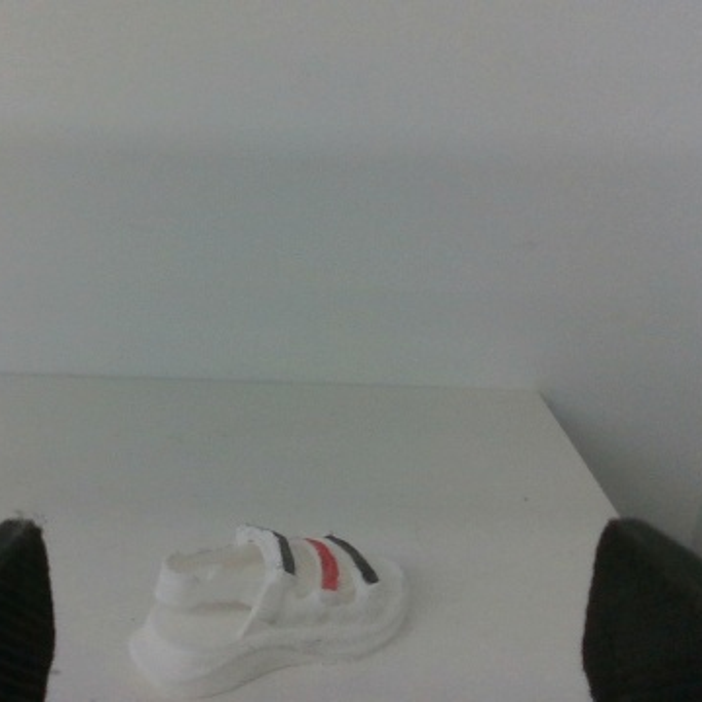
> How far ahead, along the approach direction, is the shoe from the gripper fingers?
23.0 cm.
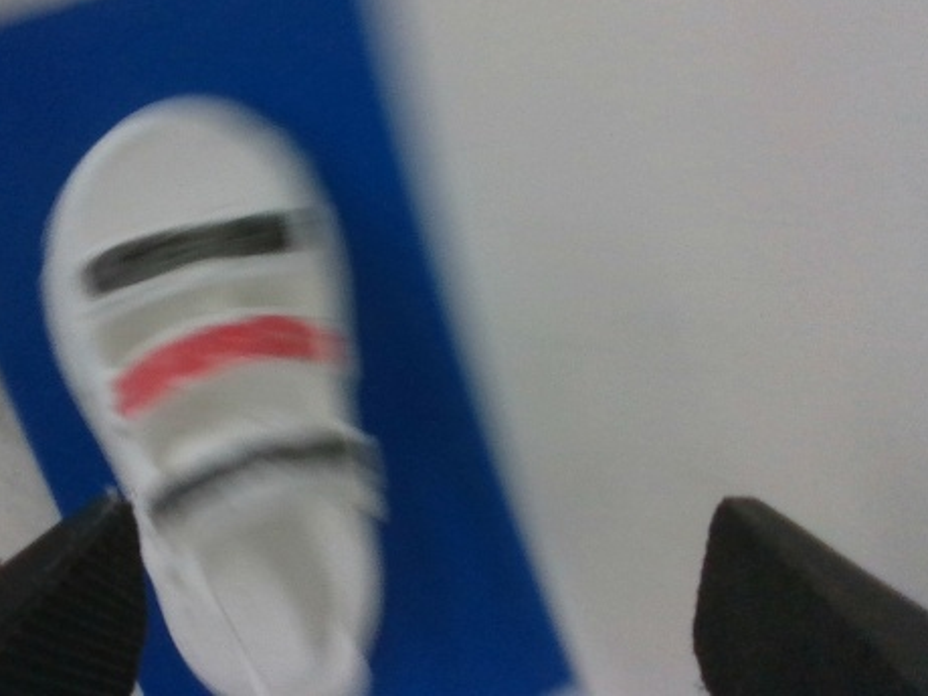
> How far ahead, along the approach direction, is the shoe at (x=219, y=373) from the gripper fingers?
4.2 cm.
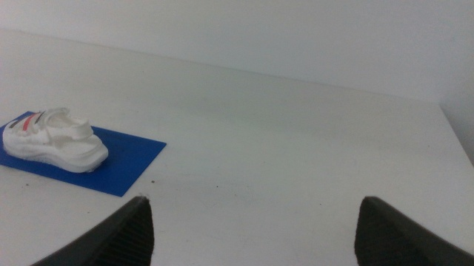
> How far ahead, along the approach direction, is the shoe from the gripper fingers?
21.3 cm.
